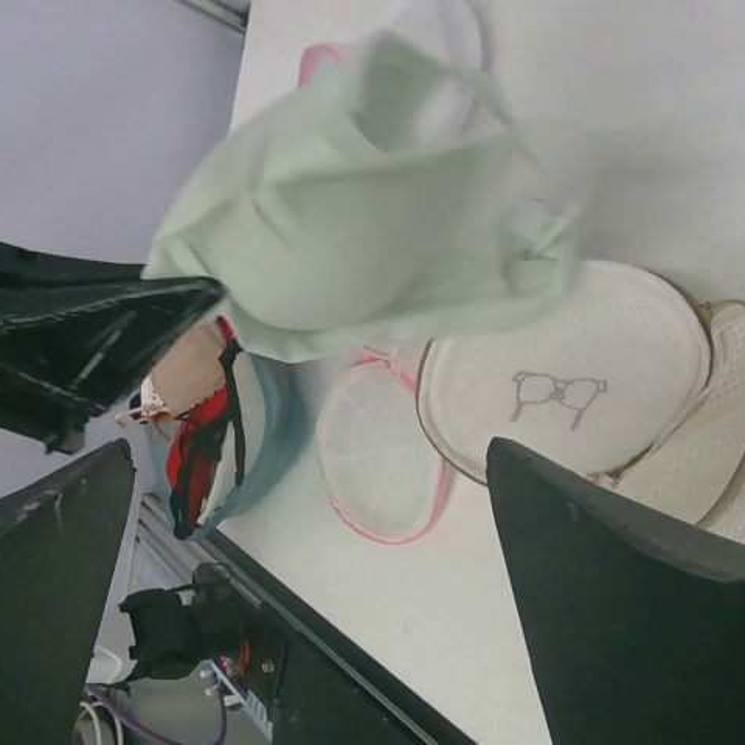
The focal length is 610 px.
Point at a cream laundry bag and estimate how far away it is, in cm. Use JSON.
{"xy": [353, 232], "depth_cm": 24.3}
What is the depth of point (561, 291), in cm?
31.8
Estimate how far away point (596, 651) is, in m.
0.093
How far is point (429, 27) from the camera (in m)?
0.515
